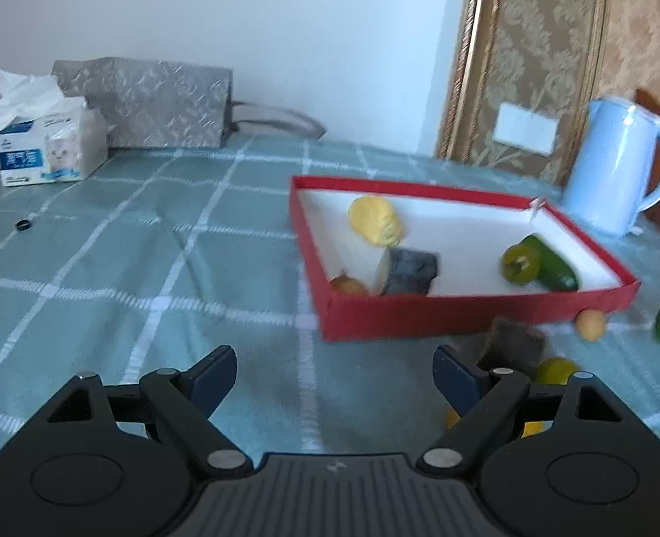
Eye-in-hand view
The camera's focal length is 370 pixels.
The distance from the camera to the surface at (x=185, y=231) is 29 centimetres.
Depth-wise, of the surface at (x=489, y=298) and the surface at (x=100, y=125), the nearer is the surface at (x=489, y=298).
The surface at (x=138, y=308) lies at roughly 20 centimetres from the camera.
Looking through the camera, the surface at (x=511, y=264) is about 28 centimetres away.
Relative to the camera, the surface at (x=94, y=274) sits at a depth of 22 centimetres.
